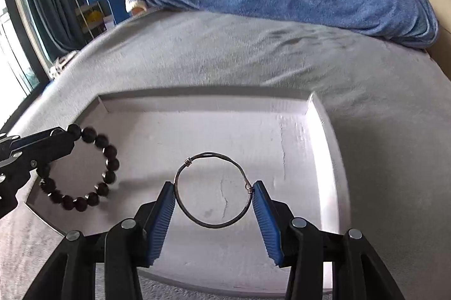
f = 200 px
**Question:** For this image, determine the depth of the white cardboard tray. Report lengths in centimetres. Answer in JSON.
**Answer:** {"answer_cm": 19.1}

